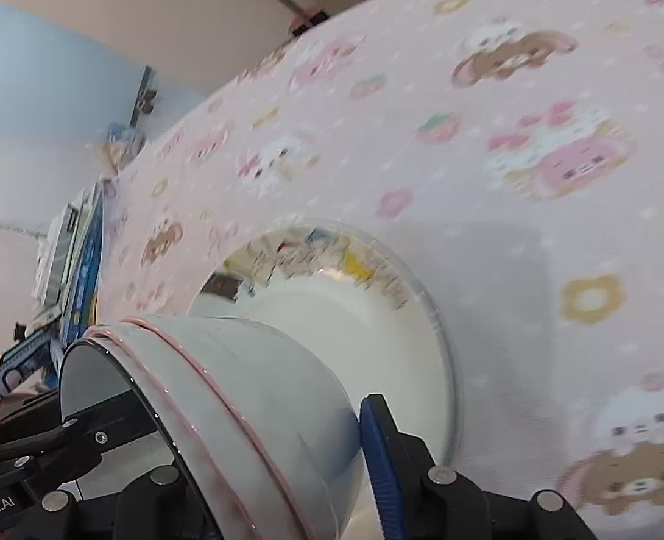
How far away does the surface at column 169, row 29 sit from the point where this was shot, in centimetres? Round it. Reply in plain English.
Measured from the camera, the surface at column 169, row 29 is 133 cm away.
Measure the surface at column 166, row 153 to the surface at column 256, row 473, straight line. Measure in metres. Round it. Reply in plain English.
The distance from the surface at column 166, row 153 to the surface at column 256, row 473 is 0.51 m.
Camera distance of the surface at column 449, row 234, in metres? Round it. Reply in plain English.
Looking through the camera, the surface at column 449, row 234 is about 0.21 m away.
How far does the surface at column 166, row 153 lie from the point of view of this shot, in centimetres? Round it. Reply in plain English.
The estimated depth of the surface at column 166, row 153 from the camera is 48 cm.
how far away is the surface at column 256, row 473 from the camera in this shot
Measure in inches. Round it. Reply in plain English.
The distance between the lens and the surface at column 256, row 473 is 3 in.
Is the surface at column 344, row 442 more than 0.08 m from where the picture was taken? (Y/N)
Y
